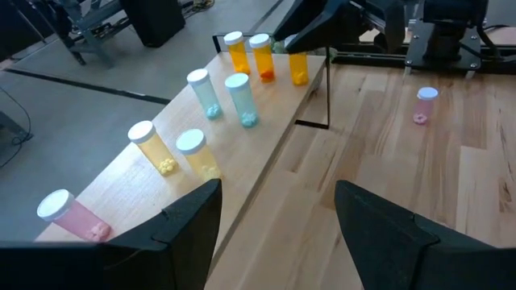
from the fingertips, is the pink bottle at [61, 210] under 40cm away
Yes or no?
yes
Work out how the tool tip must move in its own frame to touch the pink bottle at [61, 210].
left by 17.3cm, down by 6.6cm and forward by 8.4cm
